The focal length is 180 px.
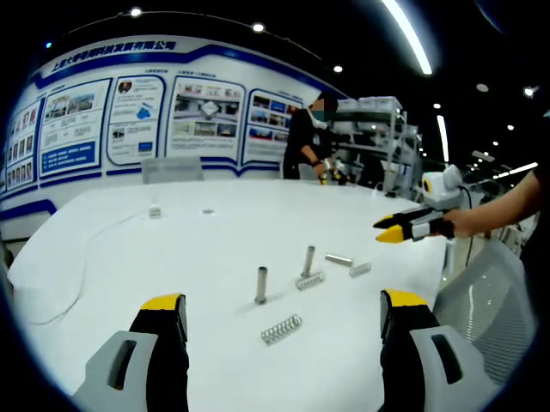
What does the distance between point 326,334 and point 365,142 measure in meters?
2.56

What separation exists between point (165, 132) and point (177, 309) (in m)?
2.22

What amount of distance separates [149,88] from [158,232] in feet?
6.81

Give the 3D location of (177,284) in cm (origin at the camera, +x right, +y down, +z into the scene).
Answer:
(-15.7, 11.4, 23.0)

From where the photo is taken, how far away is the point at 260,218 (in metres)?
0.55

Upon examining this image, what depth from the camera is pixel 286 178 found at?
1670 mm

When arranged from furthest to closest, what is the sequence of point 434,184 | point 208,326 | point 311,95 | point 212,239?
1. point 311,95
2. point 212,239
3. point 434,184
4. point 208,326

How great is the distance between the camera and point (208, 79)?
1.68 meters

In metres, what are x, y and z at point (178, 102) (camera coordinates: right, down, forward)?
(-1.177, -1.245, 1.589)

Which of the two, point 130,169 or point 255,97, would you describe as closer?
point 130,169

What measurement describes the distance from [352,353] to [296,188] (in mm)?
997

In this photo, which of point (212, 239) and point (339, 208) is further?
point (339, 208)

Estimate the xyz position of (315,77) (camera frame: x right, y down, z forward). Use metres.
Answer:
(0.629, -2.349, 2.554)

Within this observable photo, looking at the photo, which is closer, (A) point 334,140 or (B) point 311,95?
(A) point 334,140

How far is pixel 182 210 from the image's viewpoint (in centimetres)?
52.5

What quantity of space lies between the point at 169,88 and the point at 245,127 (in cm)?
114.9

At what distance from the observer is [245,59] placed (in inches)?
71.44

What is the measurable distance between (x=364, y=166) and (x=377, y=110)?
0.82m

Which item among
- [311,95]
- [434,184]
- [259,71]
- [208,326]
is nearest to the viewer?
[208,326]

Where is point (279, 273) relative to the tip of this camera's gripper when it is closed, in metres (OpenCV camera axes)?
(-0.004, 0.050, 0.185)

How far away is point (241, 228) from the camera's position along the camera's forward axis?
458 mm

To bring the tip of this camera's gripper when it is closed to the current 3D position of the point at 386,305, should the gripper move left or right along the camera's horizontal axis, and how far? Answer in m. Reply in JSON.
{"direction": "right", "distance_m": 0.058}

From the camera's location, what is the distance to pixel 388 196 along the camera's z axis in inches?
51.55

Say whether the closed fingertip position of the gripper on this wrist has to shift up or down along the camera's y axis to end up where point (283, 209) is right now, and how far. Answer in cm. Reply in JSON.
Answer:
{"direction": "up", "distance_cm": 6.3}

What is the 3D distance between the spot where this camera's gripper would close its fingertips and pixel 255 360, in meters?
0.11

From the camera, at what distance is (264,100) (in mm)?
2225

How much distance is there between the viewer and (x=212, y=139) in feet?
6.64
